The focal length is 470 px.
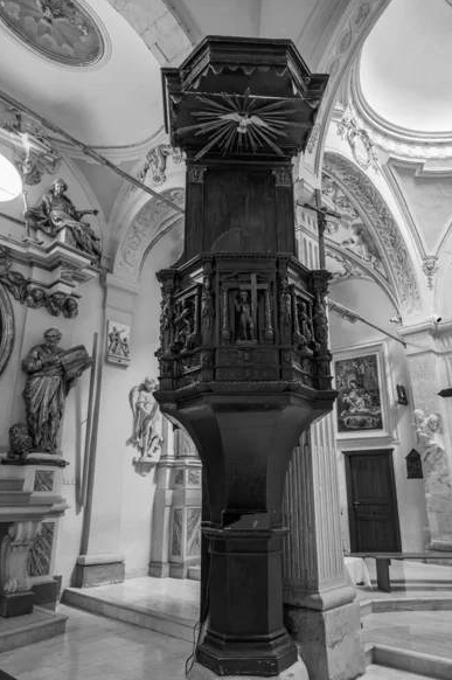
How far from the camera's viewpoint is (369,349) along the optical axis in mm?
9938

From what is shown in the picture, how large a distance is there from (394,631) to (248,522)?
230cm

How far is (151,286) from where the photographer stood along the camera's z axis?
747cm

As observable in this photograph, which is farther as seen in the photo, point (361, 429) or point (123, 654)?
point (361, 429)

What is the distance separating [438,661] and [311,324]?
2.27 m

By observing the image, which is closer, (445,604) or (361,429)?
(445,604)

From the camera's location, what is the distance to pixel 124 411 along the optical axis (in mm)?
6518

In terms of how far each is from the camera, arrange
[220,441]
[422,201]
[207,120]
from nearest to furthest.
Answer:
[220,441] < [207,120] < [422,201]

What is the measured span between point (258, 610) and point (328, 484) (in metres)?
1.09

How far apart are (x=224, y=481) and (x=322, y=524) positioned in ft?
3.18

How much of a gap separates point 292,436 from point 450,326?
6.66 m

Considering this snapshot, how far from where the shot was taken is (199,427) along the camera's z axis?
2768 millimetres

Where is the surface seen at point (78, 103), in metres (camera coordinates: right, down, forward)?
(-1.97, -3.17, 6.28)

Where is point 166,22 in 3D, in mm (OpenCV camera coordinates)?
(-526, -2801, 4136)

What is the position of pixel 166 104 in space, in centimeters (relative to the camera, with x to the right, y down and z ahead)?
(-42, -168, 334)

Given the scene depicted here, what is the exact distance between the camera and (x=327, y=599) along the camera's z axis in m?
2.93

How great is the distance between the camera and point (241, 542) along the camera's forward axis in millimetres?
2598

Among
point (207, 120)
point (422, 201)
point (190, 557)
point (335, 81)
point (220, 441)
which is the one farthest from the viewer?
point (422, 201)

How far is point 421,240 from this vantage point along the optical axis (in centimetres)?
860

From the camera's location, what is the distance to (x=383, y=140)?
26.4 ft

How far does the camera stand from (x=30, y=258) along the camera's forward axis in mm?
5658

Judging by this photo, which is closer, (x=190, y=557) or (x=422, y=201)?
(x=190, y=557)

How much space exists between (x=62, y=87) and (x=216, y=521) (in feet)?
19.2
